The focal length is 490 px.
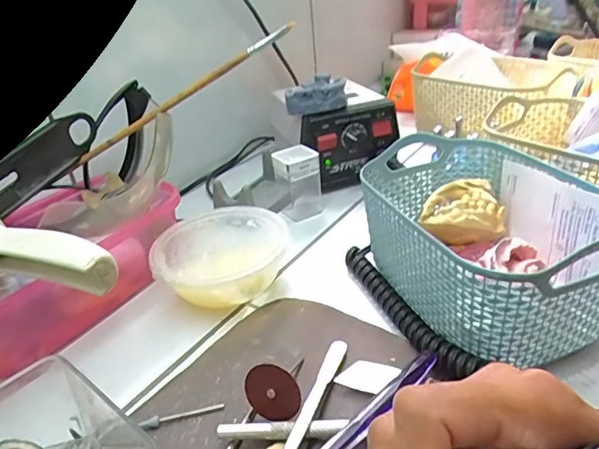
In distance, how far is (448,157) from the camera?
0.39 m

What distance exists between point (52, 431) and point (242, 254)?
16.1 cm

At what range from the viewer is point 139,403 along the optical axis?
29.7 cm

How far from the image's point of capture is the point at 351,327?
0.33 m

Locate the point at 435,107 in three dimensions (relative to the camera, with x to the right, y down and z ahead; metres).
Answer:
(0.156, -0.135, 0.565)

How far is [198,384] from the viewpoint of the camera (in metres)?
0.30

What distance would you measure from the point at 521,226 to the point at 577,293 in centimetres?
12.0

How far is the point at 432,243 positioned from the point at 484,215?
9.6 cm

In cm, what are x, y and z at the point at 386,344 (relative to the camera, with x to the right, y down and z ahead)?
(5.7, 7.8, 31.9)

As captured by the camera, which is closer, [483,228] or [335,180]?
[483,228]

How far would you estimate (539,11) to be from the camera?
1110 millimetres

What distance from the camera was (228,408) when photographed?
0.28 metres

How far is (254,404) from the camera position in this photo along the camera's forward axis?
0.28 meters

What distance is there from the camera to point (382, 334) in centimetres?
32.5

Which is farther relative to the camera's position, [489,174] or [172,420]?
[489,174]

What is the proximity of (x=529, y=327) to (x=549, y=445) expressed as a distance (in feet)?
0.39

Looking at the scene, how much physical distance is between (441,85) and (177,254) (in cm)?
35.0

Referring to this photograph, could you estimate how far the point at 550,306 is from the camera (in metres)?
0.25

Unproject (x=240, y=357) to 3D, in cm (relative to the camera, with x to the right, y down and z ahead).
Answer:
(-3.8, 8.7, 31.9)

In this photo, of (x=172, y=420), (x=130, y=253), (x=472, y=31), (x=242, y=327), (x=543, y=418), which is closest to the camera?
(x=543, y=418)

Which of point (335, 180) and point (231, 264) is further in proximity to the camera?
point (335, 180)

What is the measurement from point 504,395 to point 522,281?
0.326 feet

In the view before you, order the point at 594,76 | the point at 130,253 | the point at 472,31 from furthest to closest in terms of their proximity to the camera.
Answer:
1. the point at 472,31
2. the point at 594,76
3. the point at 130,253
